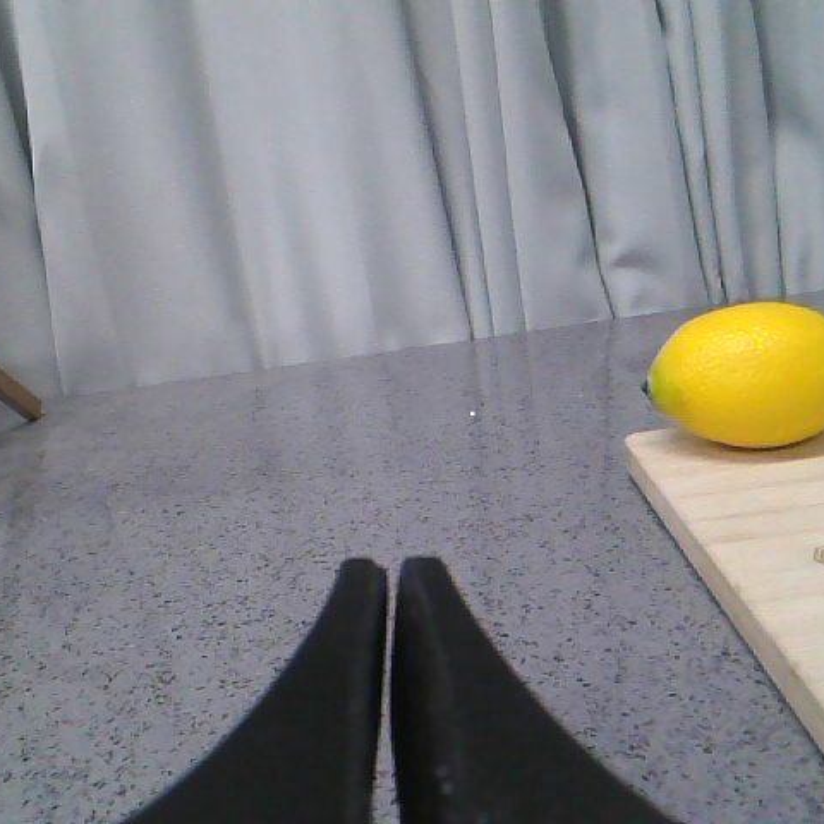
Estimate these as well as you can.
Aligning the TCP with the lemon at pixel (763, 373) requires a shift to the right.
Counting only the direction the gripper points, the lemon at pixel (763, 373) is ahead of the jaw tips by 23 centimetres.
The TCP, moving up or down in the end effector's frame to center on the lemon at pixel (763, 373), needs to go 5 centimetres down.
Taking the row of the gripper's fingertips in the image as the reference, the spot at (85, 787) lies below it.
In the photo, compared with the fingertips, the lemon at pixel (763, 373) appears higher.
